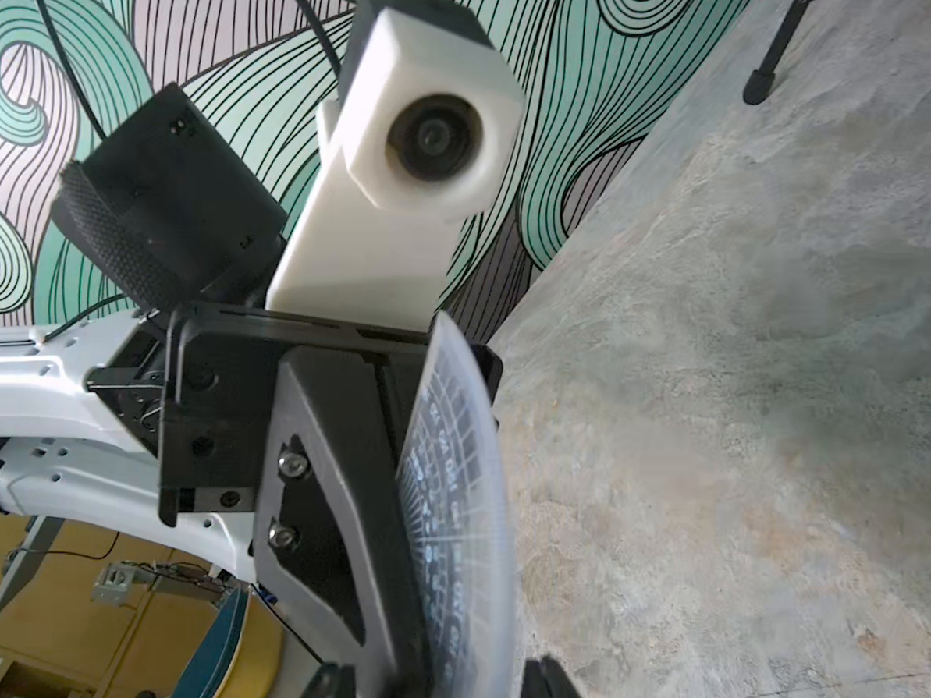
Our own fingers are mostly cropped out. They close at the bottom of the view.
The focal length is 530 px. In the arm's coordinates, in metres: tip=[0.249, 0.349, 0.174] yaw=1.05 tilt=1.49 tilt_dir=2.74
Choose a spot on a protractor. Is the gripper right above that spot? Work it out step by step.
Protractor: pixel (464, 494)
Where the gripper would land: (430, 688)
Gap right in the picture: about 0.029 m
Gap up in the picture: about 0.013 m
Picture right, in the arm's axes = (cos(yaw), sin(yaw)) = (cos(1.05), sin(1.05)) = (0.498, 0.867)
Picture up, in the arm's axes = (-sin(yaw), cos(yaw)) = (-0.867, 0.498)
Move = gap right * picture right + gap up * picture up = 0.029 * (0.498, 0.867) + 0.013 * (-0.867, 0.498) = (0.003, 0.032) m
Goal = tip + move = (0.249, 0.349) + (0.003, 0.032) = (0.252, 0.381) m
Length of the move = sqrt(0.003^2 + 0.032^2) = 0.032 m
Lined up (within 0.02 m)? 0.032 >= 0.02, so no
